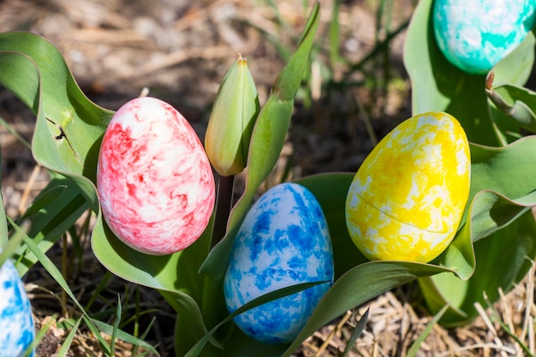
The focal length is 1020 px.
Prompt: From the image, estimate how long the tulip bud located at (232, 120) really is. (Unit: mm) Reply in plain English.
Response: The estimate for the length of the tulip bud located at (232, 120) is 44 millimeters.

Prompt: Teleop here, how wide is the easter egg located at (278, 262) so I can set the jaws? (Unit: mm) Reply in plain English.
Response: The width across the easter egg located at (278, 262) works out to 39 millimeters.

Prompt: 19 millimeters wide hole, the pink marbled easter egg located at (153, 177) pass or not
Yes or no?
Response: no

